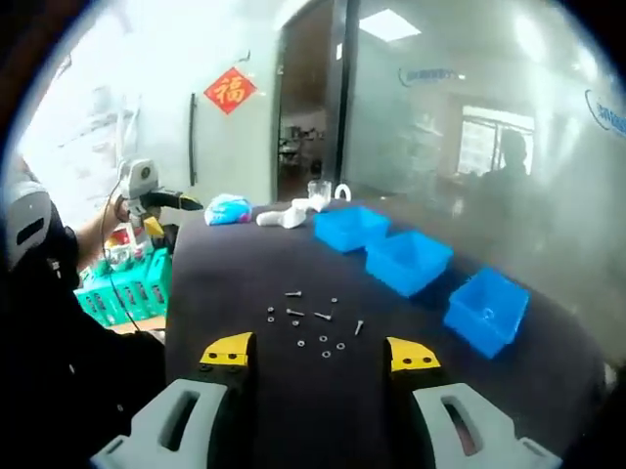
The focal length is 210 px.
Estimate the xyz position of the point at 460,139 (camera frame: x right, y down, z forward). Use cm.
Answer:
(38.0, -28.8, 44.0)

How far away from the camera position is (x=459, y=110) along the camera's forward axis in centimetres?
40.7

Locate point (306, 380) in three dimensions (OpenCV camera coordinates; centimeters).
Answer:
(-2.0, 15.1, 18.8)

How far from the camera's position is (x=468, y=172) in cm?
45.3

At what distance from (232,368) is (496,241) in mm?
612

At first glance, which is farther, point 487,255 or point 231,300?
point 487,255

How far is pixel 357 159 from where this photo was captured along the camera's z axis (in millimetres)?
832

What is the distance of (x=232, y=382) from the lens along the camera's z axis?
2.42 inches

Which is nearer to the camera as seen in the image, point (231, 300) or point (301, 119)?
point (231, 300)

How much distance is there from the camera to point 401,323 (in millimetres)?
268

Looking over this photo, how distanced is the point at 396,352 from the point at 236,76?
6.327 feet

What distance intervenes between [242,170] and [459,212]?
5.329 feet

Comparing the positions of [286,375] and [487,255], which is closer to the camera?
[286,375]

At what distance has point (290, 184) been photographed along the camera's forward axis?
1763 mm

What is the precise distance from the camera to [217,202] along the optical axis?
555 mm

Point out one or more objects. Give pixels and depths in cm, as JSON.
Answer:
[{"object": "dark table", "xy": [235, 275], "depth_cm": 35.0}]

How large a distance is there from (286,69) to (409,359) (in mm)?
1928

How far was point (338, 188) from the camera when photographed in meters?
0.911
